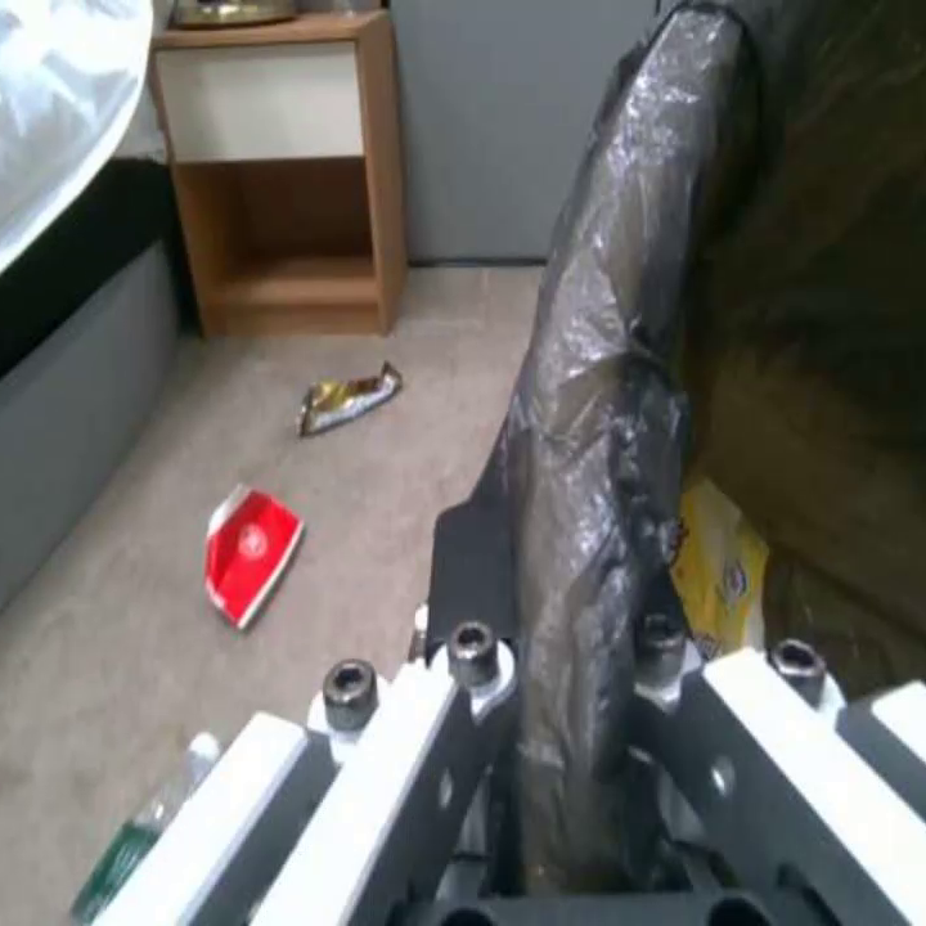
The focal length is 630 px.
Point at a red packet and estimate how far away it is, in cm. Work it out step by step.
Location: (252, 529)
Edge pixels: (213, 603), (273, 498)
Apparent size = sqrt((273 - 213)**2 + (603 - 498)**2) = 121 px
True size ~ 14.3 cm
Depth = focal length * true size / apparent size = 630 * 14.3 / 121 = 74.5 cm
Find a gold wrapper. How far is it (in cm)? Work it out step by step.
Location: (333, 403)
Edge pixels: (300, 415), (400, 375)
Apparent size = sqrt((400 - 300)**2 + (415 - 375)**2) = 108 px
True size ~ 18.9 cm
Depth = focal length * true size / apparent size = 630 * 18.9 / 108 = 110.2 cm
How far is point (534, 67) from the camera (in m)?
1.335
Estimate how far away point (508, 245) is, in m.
1.508
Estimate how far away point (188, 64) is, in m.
1.076
